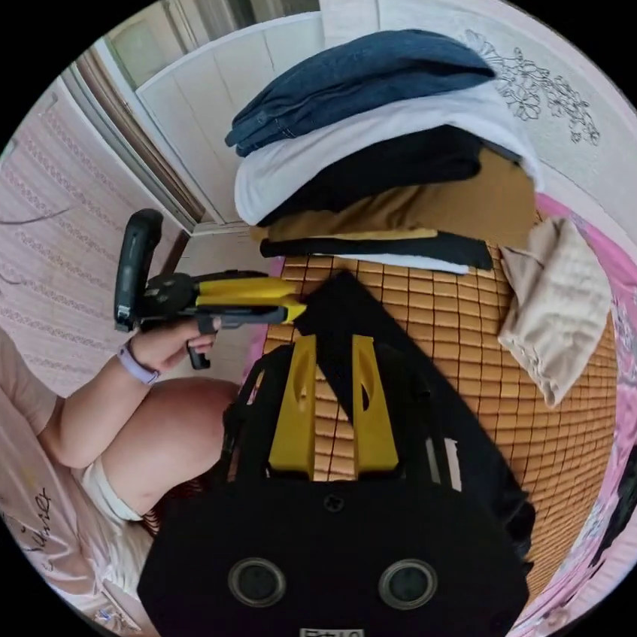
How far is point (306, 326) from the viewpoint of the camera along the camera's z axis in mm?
234

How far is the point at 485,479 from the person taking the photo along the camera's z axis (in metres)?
0.14

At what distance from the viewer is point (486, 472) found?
0.14 m

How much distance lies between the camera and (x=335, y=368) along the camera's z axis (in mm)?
208

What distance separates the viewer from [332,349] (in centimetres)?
21.6

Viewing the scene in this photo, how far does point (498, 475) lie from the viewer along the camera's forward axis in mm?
134

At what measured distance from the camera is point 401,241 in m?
0.17

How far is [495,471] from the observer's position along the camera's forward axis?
0.14m
